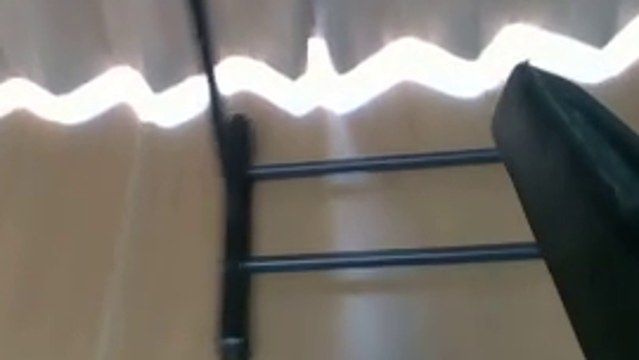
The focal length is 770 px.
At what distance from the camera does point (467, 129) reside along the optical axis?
1188 millimetres

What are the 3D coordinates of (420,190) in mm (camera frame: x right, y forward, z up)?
(128, 1108, -11)

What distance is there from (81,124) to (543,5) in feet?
2.401

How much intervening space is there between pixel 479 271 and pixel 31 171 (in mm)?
678

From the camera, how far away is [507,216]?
3.504ft

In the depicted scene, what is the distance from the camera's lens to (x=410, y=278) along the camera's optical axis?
1008mm

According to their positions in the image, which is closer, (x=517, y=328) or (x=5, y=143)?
(x=517, y=328)

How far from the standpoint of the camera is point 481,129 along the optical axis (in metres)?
1.185

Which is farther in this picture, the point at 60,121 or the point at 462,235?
the point at 60,121

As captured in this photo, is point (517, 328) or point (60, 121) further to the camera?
point (60, 121)

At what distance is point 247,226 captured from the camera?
3.469 ft

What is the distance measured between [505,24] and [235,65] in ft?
1.358

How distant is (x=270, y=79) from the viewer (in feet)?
4.166

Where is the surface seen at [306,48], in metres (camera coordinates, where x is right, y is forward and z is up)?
(-0.024, 1.236, 0.208)

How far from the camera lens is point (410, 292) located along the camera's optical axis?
39.02 inches

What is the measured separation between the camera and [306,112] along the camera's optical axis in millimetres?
1242

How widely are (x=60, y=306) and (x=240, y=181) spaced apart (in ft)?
0.998

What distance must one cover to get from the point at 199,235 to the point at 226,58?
0.335 m

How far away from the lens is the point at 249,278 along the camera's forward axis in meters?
1.007

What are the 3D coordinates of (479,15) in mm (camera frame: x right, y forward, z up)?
(226, 1205, 245)

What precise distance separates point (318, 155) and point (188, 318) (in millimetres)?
329
